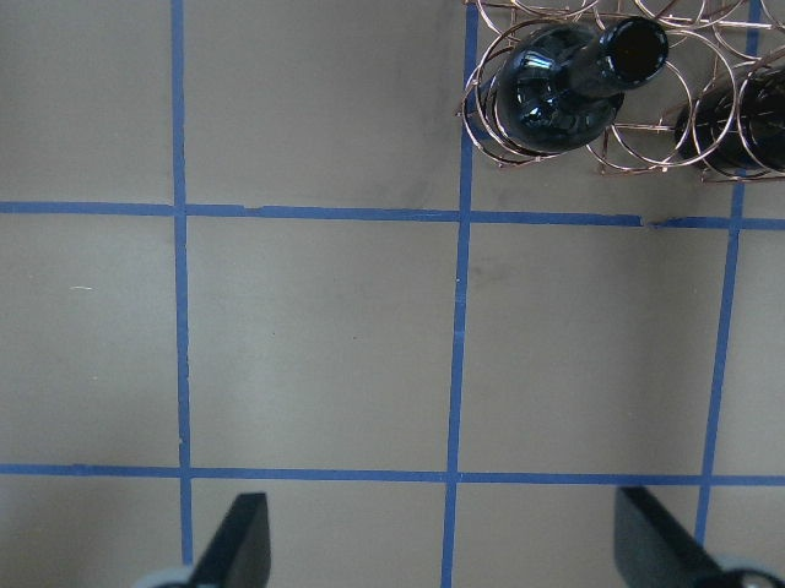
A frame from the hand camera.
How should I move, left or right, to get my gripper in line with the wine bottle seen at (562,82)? right
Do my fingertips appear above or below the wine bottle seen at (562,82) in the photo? below
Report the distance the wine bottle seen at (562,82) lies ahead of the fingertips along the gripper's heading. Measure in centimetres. 14.2 centimetres
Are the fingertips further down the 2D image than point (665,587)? no
